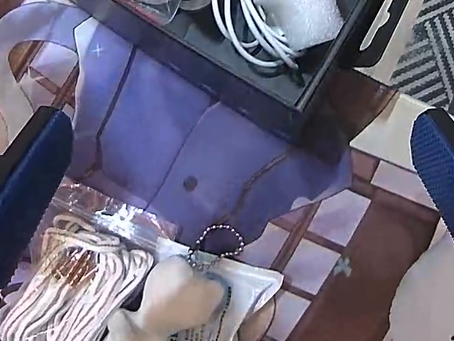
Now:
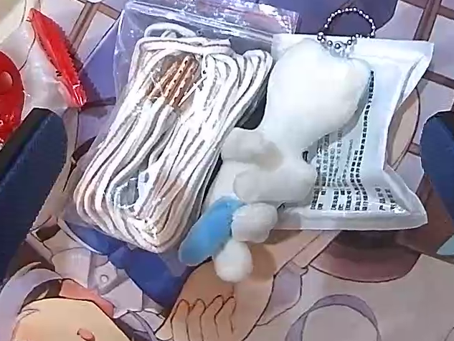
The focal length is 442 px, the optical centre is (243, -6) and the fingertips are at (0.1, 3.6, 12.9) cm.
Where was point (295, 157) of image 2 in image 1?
[164, 339]
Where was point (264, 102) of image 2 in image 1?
[141, 295]
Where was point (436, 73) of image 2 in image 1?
[293, 286]
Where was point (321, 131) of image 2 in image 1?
[182, 327]
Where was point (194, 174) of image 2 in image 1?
[86, 337]
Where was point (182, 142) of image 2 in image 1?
[78, 313]
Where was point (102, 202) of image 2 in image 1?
out of view
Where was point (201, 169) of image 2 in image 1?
[91, 334]
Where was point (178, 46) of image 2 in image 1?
[76, 241]
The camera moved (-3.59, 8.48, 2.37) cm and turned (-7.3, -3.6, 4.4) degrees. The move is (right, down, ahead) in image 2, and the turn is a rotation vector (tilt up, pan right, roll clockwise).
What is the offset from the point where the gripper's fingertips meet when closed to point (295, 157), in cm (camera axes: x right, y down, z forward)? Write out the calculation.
Match in image 1: (164, 339)
Lens distortion: too large to triangulate
Depth ≈ 15.9 cm
Right of the camera ≈ 2.0 cm
Down from the camera ≈ 6.2 cm
Offset = (right, down, depth) - fingertips = (2.0, 6.2, 15.9) - (0.1, 3.6, 12.9) = (1.9, 2.6, 3.0) cm
Between the fingers? no
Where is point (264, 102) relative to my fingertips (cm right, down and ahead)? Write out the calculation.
Match in image 1: (141, 295)
Lens distortion: too large to triangulate
Depth ≈ 18.1 cm
Right of the camera = (x - centre x) * depth / focal length = (264 - 243) * 18.1 / 442 = 0.9 cm
Down from the camera = (y - centre y) * depth / focal length = (102 - (-6)) * 18.1 / 442 = 4.4 cm
Offset = (right, down, depth) - fingertips = (0.9, 4.4, 18.1) - (0.1, 3.6, 12.9) = (0.8, 0.8, 5.2) cm
Between the fingers? no
